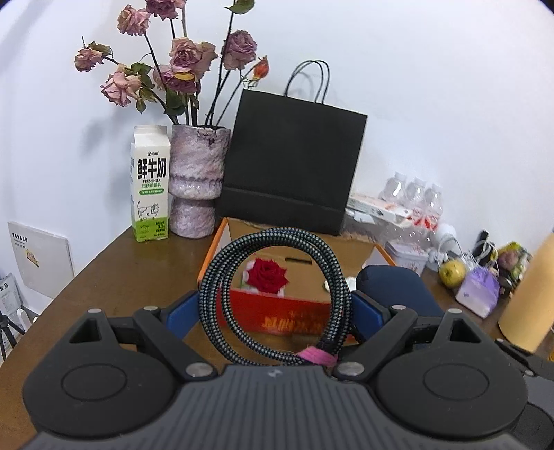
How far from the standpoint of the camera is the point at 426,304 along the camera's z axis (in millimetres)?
166

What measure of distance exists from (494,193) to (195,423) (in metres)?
0.932

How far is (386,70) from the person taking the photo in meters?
0.495

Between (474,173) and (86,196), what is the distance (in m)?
1.149

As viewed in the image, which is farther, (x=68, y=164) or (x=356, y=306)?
(x=68, y=164)

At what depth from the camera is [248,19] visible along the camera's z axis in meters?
0.451

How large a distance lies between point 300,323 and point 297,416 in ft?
0.949

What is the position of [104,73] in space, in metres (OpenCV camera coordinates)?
(-0.458, -0.422, 0.481)

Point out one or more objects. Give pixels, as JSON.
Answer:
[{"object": "coiled cable", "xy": [274, 298]}]

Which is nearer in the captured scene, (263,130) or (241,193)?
(263,130)

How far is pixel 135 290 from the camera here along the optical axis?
34.7 centimetres

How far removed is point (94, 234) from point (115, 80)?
0.536 meters

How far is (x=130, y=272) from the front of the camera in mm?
384

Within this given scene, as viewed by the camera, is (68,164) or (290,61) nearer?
(290,61)

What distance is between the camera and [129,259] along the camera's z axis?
1.368 feet

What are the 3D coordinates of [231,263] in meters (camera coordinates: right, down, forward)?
(-0.024, 0.018, 0.141)

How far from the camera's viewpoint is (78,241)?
66.9 centimetres

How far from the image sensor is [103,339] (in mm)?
66
